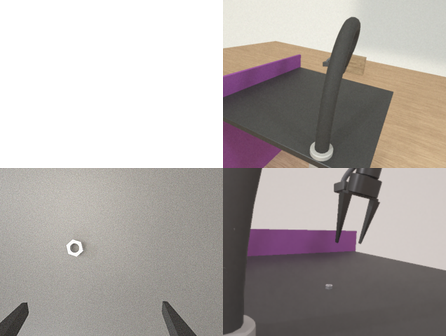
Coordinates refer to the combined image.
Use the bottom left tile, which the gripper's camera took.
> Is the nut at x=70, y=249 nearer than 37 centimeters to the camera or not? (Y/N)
Y
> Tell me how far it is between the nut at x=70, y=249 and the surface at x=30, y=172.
It comes to 0.095 meters.
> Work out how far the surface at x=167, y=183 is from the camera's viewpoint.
Roughly 0.229 meters from the viewpoint.
